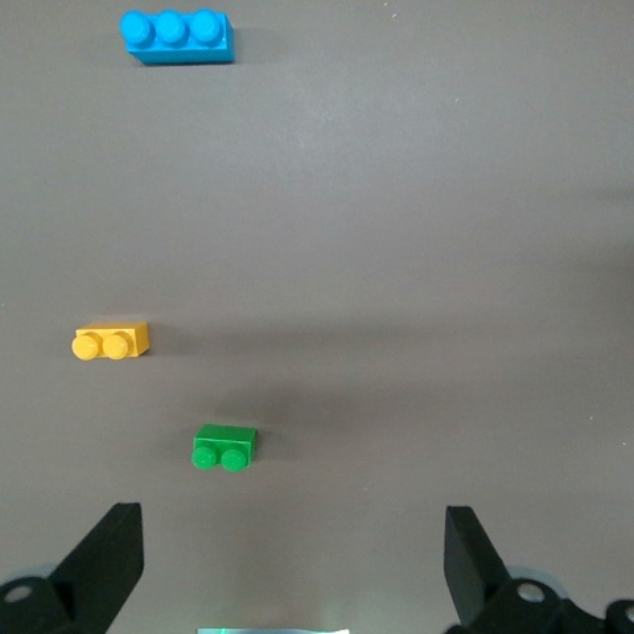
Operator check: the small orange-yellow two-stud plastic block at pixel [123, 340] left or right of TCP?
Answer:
left
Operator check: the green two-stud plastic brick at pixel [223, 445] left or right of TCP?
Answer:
left
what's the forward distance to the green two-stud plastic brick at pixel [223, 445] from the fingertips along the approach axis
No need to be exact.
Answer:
about 15 inches
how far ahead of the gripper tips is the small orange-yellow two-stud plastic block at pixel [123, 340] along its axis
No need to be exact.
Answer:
about 14 inches
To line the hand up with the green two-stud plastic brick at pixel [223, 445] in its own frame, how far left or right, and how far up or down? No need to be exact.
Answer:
left 4 inches, down 4 inches
